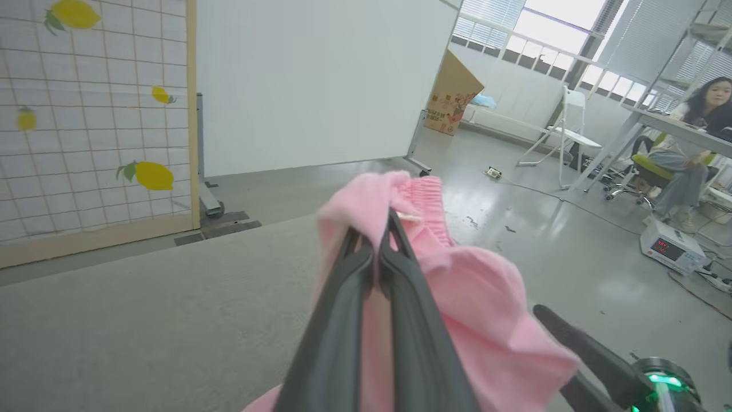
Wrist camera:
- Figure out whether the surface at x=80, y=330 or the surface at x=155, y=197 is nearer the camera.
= surface at x=80, y=330
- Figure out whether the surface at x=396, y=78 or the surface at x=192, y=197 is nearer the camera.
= surface at x=192, y=197
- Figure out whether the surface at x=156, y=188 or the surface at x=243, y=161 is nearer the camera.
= surface at x=156, y=188
